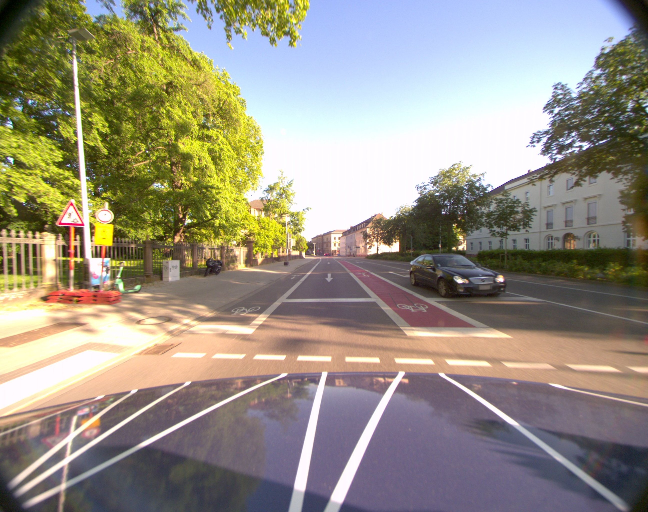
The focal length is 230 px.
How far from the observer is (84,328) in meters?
5.19

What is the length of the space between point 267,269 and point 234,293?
12.2m

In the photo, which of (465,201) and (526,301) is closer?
(526,301)

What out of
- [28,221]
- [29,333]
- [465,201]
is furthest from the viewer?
[465,201]

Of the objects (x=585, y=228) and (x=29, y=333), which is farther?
(x=585, y=228)

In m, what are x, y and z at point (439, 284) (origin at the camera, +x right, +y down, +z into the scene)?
(3.80, 0.85, 7.56)

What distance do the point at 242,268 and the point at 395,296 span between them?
16602 mm

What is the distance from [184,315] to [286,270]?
15.3 m

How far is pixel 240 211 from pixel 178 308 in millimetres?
12358

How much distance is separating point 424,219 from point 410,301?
2389 centimetres

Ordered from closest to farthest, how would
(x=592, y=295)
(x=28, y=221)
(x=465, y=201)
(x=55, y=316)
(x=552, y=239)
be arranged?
(x=55, y=316)
(x=592, y=295)
(x=28, y=221)
(x=465, y=201)
(x=552, y=239)

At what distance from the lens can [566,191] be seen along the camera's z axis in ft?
107

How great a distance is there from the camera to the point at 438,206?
2375cm

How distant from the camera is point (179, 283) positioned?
11.5 metres

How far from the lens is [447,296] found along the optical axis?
23.2 feet

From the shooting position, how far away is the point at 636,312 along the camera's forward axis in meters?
5.82

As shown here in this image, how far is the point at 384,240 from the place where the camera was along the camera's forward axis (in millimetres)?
55051

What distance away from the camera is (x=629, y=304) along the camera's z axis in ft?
22.6

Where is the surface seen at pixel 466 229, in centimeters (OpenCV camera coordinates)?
(1617, -328, 2608)

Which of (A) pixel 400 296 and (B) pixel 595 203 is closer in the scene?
(A) pixel 400 296

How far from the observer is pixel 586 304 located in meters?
6.83

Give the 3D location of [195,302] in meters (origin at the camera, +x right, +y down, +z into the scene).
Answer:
(-4.61, 1.56, 8.06)

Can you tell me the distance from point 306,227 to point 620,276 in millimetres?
50665
